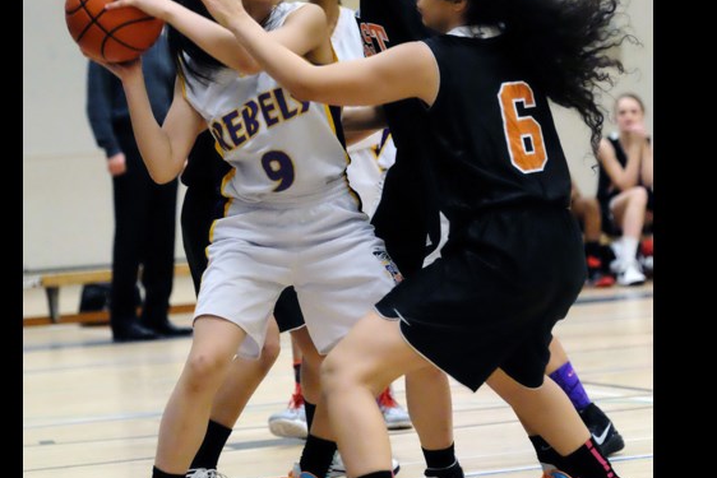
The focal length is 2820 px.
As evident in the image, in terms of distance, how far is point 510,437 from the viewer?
9506mm

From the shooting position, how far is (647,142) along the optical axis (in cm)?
2246

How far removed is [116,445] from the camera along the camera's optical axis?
1009 centimetres

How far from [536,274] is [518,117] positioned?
0.39 m

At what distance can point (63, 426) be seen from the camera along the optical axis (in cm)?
1124

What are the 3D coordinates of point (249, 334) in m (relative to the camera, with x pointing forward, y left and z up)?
(6.63, 0.26, -0.22)

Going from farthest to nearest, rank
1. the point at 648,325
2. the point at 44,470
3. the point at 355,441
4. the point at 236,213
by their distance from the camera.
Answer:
the point at 648,325 → the point at 44,470 → the point at 236,213 → the point at 355,441

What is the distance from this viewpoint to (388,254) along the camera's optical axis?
686cm

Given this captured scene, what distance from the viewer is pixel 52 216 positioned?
25355 millimetres

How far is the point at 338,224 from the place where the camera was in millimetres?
6785

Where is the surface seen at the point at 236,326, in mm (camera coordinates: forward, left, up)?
(6552, 283, -204)

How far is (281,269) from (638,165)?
601 inches

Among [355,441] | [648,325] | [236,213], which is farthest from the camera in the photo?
[648,325]

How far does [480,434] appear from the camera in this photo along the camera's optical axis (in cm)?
972

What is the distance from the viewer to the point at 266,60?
6.01 meters

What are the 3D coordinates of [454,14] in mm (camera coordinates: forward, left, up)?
(6339, -217, 505)

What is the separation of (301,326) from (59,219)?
17.6 meters

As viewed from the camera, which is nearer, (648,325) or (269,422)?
(269,422)

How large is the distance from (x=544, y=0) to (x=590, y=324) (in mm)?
10344

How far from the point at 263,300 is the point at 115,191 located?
33.4ft

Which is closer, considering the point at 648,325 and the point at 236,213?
the point at 236,213

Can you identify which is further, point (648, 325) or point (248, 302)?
point (648, 325)

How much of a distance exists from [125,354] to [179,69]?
29.6 feet
